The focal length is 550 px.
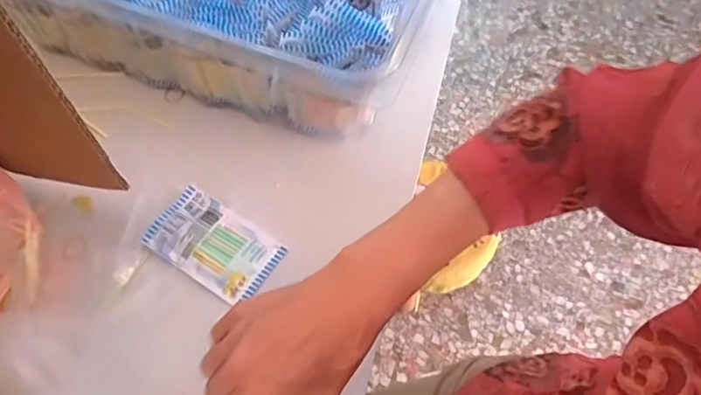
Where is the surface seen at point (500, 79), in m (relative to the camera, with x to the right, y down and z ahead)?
(0.415, -0.325, 1.518)

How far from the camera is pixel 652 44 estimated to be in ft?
5.579

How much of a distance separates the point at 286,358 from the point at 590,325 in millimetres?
978

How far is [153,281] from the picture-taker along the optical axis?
0.436 m

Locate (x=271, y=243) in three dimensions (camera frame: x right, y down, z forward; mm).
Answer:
(-67, 39, 464)

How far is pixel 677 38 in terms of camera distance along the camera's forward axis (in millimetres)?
1751

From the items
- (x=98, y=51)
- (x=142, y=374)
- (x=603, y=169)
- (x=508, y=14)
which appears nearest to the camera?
(x=603, y=169)

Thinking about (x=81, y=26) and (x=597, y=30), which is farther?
(x=597, y=30)

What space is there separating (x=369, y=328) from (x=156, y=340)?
18.6cm

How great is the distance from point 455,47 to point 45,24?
3.998 ft

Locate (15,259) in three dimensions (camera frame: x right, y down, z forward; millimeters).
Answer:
(-259, 48, 425)

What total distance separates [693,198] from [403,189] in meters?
0.335

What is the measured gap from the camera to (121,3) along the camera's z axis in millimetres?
434

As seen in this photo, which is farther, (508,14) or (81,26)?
(508,14)

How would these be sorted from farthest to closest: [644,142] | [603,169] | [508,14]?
[508,14], [603,169], [644,142]

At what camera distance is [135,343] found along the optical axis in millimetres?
414

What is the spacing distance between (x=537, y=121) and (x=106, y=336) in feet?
1.129

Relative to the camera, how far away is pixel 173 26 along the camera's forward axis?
43.8 cm

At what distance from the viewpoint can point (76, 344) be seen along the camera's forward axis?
0.400 m

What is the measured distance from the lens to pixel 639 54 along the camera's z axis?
64.53 inches

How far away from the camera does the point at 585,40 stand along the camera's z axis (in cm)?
163.3

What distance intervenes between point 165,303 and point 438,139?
103.5cm

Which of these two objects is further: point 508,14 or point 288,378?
point 508,14
